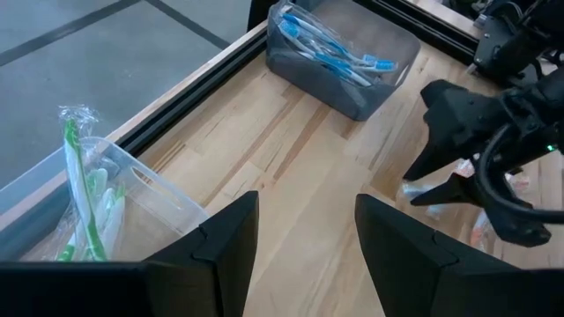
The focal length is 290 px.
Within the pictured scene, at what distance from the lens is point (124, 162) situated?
240mm

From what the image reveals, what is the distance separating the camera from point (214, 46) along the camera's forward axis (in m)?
1.687

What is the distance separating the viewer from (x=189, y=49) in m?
1.629

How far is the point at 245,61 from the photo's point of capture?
0.417 m

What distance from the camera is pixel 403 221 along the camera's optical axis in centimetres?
8.0

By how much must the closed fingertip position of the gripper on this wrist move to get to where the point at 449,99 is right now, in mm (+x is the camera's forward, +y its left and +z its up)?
(131, -131, 72)

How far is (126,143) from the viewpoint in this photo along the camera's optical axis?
30.6 centimetres

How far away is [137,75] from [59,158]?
4.682 feet

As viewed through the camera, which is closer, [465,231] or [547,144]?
[547,144]

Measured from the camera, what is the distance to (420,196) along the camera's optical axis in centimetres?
31.6

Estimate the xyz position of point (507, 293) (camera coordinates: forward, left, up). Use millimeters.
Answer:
(43, -34, -20)

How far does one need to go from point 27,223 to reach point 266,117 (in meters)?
0.265

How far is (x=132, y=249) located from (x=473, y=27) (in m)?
0.762

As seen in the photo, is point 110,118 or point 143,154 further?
point 110,118

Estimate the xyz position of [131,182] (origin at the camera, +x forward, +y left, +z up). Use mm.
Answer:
(264, 141, -20)

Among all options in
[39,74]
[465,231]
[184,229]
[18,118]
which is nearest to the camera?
[184,229]

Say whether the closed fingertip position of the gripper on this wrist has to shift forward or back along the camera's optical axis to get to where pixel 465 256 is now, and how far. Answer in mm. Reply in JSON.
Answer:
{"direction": "back", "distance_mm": 49}

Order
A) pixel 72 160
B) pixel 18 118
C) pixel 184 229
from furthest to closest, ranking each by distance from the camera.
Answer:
pixel 18 118, pixel 184 229, pixel 72 160

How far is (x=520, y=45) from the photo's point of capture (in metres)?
0.495

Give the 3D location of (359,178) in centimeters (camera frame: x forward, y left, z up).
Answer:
(36.2, -9.5, -2.2)

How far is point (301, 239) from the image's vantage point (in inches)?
12.01

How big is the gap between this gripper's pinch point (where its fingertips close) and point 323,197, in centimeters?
23.2

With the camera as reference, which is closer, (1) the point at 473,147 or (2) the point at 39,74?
(1) the point at 473,147

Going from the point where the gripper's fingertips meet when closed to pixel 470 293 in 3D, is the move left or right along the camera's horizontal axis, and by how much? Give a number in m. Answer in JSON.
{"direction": "right", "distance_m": 0.023}

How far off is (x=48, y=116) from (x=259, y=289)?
1.426 m

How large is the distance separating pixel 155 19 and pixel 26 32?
2.056ft

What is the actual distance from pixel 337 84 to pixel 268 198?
18.1 cm
